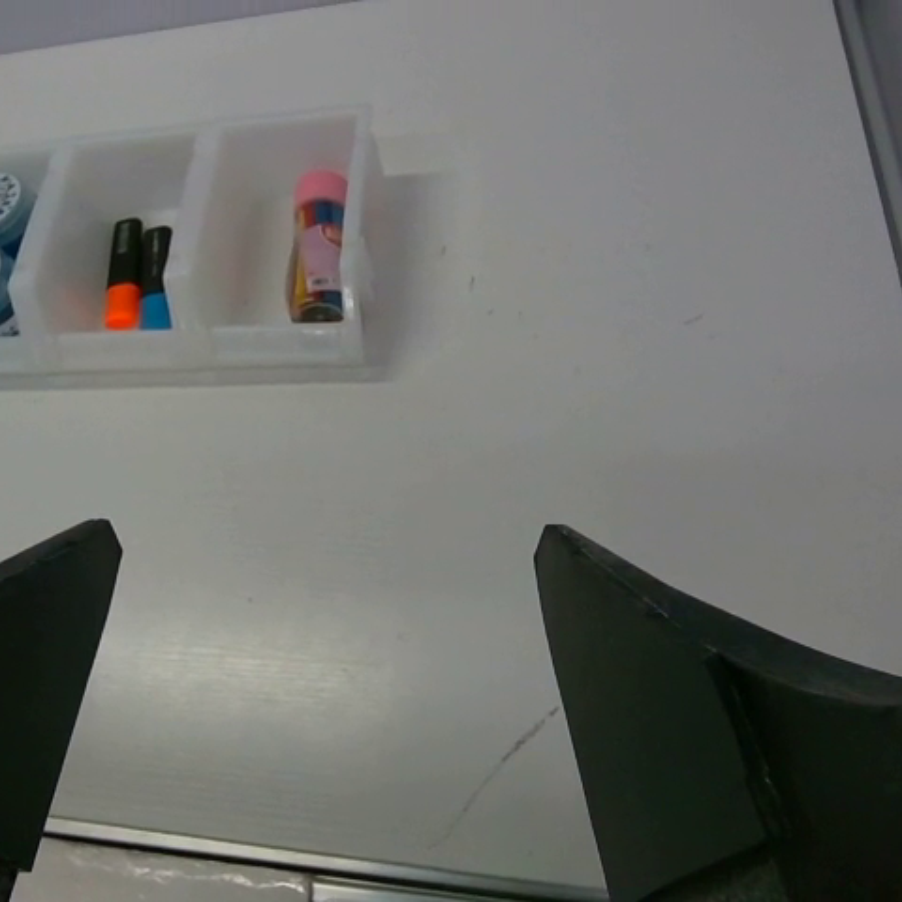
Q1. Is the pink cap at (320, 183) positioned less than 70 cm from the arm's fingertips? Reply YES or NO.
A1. YES

